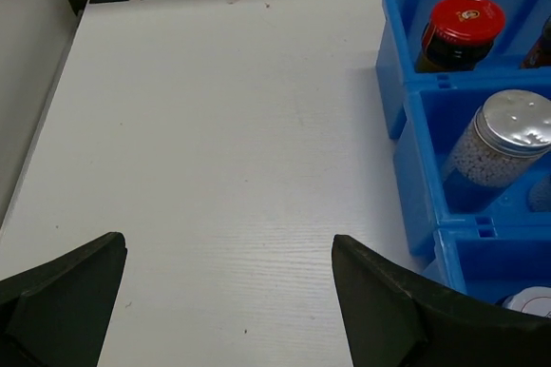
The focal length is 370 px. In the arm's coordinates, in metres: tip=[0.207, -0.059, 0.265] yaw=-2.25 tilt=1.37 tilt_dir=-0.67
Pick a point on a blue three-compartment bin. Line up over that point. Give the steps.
Blue three-compartment bin: pixel (488, 254)
Going straight down, the gripper lands at: (254, 335)
Error right in the picture: about 0.200 m
Error up in the picture: about 0.050 m
Picture right, in the arm's axes = (cos(yaw), sin(yaw)) = (cos(-2.25), sin(-2.25)) = (-0.628, -0.778)
Picture up, in the arm's axes = (-sin(yaw), cos(yaw)) = (0.778, -0.628)
Move = error right * picture right + error up * picture up = 0.200 * (-0.628, -0.778) + 0.050 * (0.778, -0.628) = (-0.087, -0.187) m
Target = tip + move = (0.207, -0.059) + (-0.087, -0.187) = (0.120, -0.246) m
Length of the move = sqrt((-0.087)^2 + (-0.187)^2) = 0.206 m
Lined up before the move (within 0.02 m)? 0.206 >= 0.02, so no
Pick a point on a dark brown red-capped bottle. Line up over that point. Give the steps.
Dark brown red-capped bottle: pixel (465, 25)
Going straight down, the gripper lands at: (254, 335)
Error right in the picture: about 0.212 m
Error up in the picture: about 0.257 m
Picture right, in the arm's axes = (cos(yaw), sin(yaw)) = (cos(-2.25), sin(-2.25)) = (-0.628, -0.778)
Picture up, in the arm's axes = (-sin(yaw), cos(yaw)) = (0.778, -0.628)
Move = error right * picture right + error up * picture up = 0.212 * (-0.628, -0.778) + 0.257 * (0.778, -0.628) = (0.067, -0.326) m
Target = tip + move = (0.207, -0.059) + (0.067, -0.326) = (0.274, -0.385) m
Length of the move = sqrt(0.067^2 + (-0.326)^2) = 0.333 m
Lined up before the move (within 0.02 m)? 0.333 >= 0.02, so no
